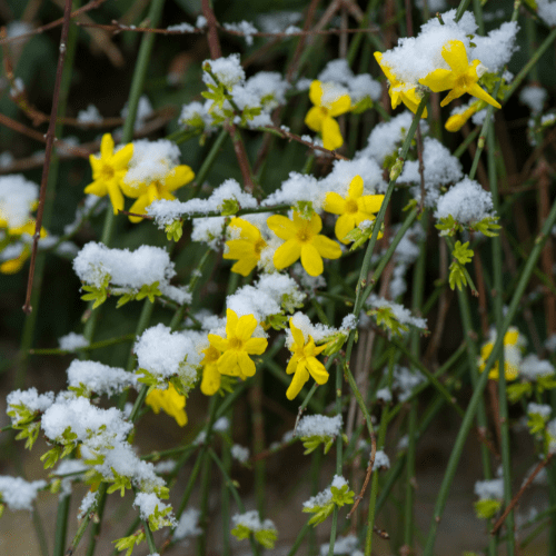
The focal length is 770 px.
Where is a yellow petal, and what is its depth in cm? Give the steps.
Position in the image: (331, 135)
Opposite edges: (328, 117), (334, 149)
Span in the image = √((334 − 328)² + (149 − 117)²) = 33 px
Real span ≈ 1.4 cm
Distance = focal length × real span / span in the image = 770 × 1.4 / 33 = 32.7 cm
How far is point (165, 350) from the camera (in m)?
0.265
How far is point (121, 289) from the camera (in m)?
0.276
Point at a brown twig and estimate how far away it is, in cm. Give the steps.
Position in the image: (366, 477)
Opposite edges: (348, 518), (374, 435)
Span in the image = √((374 − 348)² + (518 − 435)²) = 87 px
Real span ≈ 2.9 cm
Distance = focal length × real span / span in the image = 770 × 2.9 / 87 = 25.7 cm
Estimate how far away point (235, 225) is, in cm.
27.6
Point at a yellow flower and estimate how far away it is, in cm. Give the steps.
Position in the image: (457, 76)
Opposite edges: (442, 52), (495, 107)
Span in the image = √((495 − 442)² + (107 − 52)²) = 76 px
Real span ≈ 2.4 cm
Distance = focal length × real span / span in the image = 770 × 2.4 / 76 = 24.3 cm
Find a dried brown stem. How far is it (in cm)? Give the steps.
Position in the image: (520, 493)
Opposite edges: (490, 534), (549, 454)
Span in the image = √((549 − 490)² + (534 − 454)²) = 99 px
Real span ≈ 3.9 cm
Distance = focal length × real span / span in the image = 770 × 3.9 / 99 = 30.3 cm
